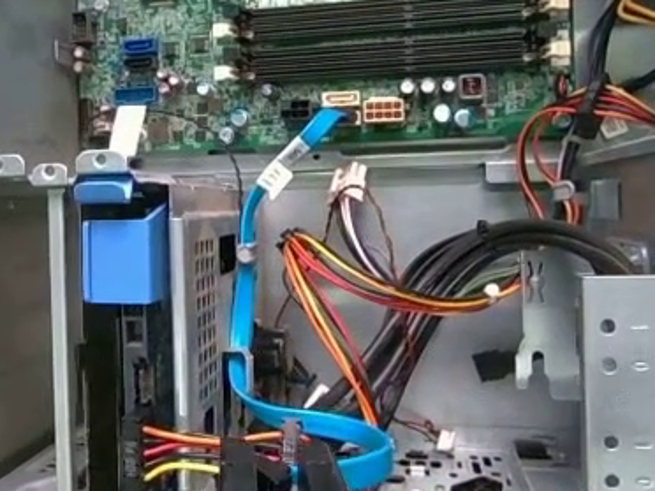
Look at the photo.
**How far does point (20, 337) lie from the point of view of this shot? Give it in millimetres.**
Around 302 mm

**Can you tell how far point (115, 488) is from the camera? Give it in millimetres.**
Around 219 mm

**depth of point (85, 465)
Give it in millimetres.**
Around 225 mm

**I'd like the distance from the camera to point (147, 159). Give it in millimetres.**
Around 353 mm

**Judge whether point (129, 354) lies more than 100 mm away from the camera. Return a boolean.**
True

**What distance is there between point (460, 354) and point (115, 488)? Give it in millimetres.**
Around 193 mm

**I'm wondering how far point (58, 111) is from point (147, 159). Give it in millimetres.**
Around 51 mm

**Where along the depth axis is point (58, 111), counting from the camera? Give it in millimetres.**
Around 340 mm

